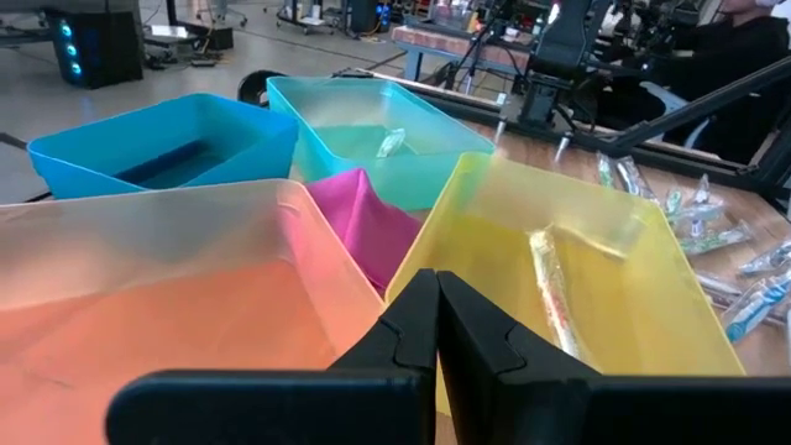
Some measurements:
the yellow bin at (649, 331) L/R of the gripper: right
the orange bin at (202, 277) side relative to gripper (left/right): left
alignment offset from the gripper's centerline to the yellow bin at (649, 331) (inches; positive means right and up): (7.8, -5.5)
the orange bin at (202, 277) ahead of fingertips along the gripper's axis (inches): 7.5
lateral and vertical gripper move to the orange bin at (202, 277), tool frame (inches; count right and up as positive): (-6.6, -3.7)
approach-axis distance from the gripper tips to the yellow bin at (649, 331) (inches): 7.2
